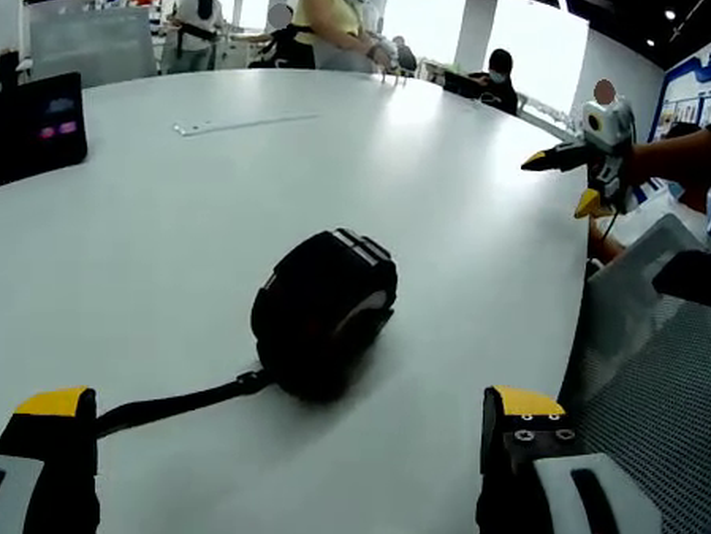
<question>What's the z-distance of the tape measure at pixel (323, 311) from the camera?
a) 3.0 inches b) 12.7 inches c) 6.1 inches</question>
<answer>c) 6.1 inches</answer>
<question>Give me the range from the camera to pixel (547, 187).
a) 131.3 inches b) 12.5 inches c) 27.4 inches d) 60.0 inches</question>
<answer>c) 27.4 inches</answer>
<question>Between the tape measure at pixel (323, 311) and pixel (531, 61), how far is it?
a) 131.9 inches b) 221.8 inches c) 626.8 inches d) 372.9 inches</question>
<answer>b) 221.8 inches</answer>
<question>How far away does pixel (531, 61) sit from the point where this was shot?
a) 87.6 inches b) 154.6 inches</question>
<answer>b) 154.6 inches</answer>
<question>Answer this for the image: pixel (466, 35) closer to the camera than pixel (532, 330)?
a) Yes b) No</question>
<answer>b) No</answer>
